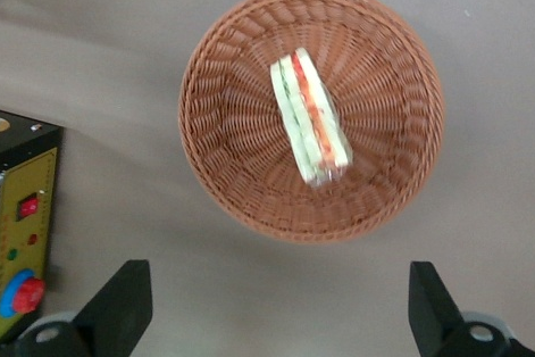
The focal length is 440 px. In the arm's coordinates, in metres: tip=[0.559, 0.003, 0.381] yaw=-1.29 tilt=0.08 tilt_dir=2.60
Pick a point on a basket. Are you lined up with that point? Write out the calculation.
Basket: pixel (375, 66)
Going straight down, the gripper lands at: (318, 118)
Gap right in the image ≈ 0.062 m
Gap up in the image ≈ 0.043 m
Image right, in the arm's axes = (cos(yaw), sin(yaw)) = (cos(-1.29), sin(-1.29)) = (0.277, -0.961)
Image up, in the arm's axes = (-sin(yaw), cos(yaw)) = (0.961, 0.277)
Move = gap right · image right + gap up · image up = 0.062 · (0.277, -0.961) + 0.043 · (0.961, 0.277) = (0.058, -0.048) m
Goal = tip + move = (0.559, 0.003) + (0.058, -0.048) = (0.617, -0.045) m
Distance to move = √(0.058² + (-0.048)²) = 0.075 m
Lined up (within 0.02 m)? 0.075 ≥ 0.02, so no
